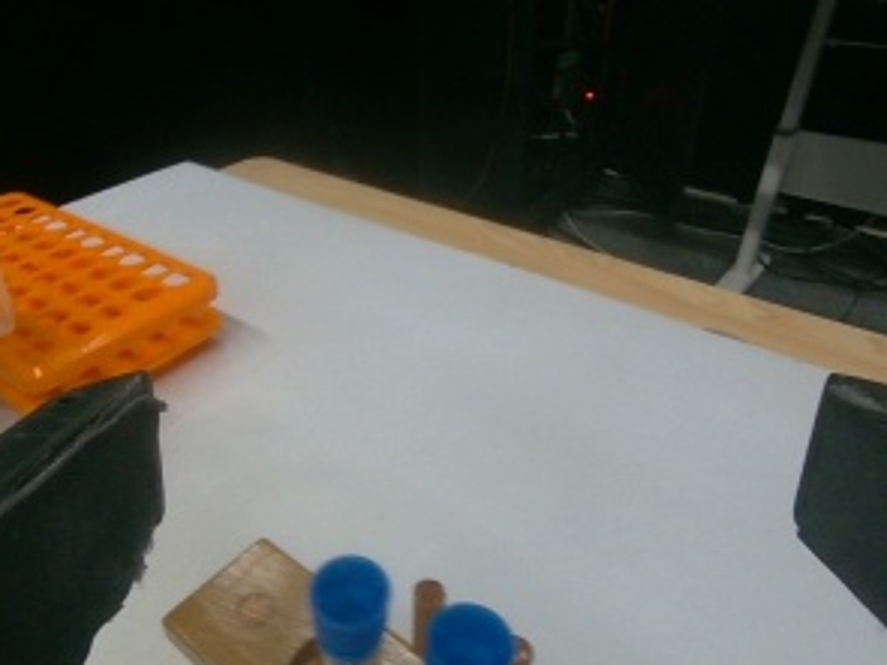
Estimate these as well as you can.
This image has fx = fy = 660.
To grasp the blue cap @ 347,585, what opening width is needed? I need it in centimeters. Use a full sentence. The blue cap @ 347,585 is approximately 1.4 centimeters in width.
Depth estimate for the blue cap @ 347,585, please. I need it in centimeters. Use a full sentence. In this image, the depth of the blue cap @ 347,585 is roughly 13.0 centimeters.
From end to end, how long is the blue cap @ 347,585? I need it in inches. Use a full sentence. In the real world, the longest dimension of the blue cap @ 347,585 is about 0.8 inches.
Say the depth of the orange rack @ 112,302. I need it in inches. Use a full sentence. The orange rack @ 112,302 lies at roughly 14.6 inches from the camera.
